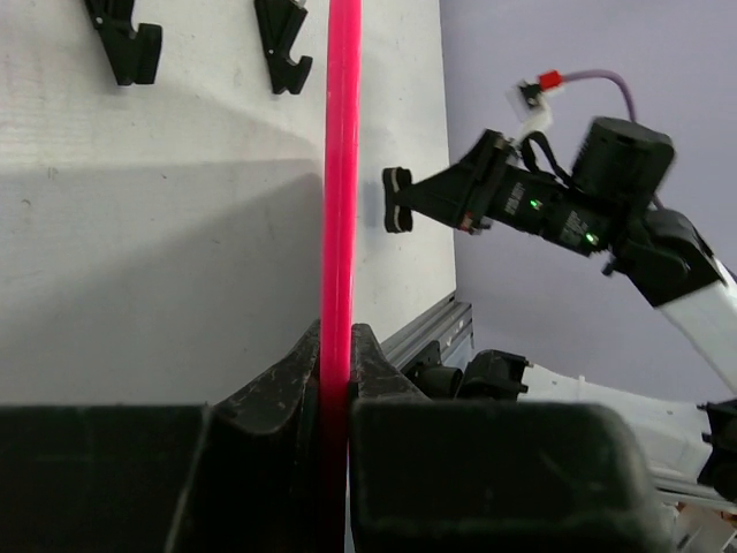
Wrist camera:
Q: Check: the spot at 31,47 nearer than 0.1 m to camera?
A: No.
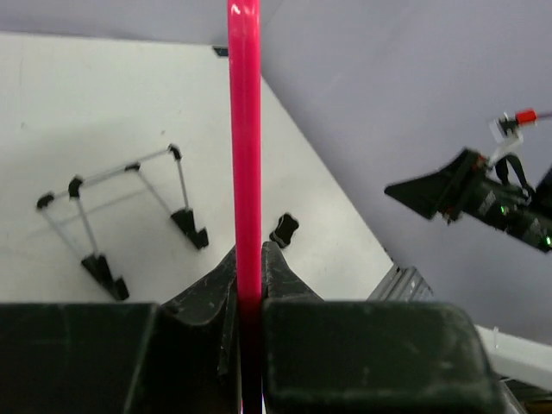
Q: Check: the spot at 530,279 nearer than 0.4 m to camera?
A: No.
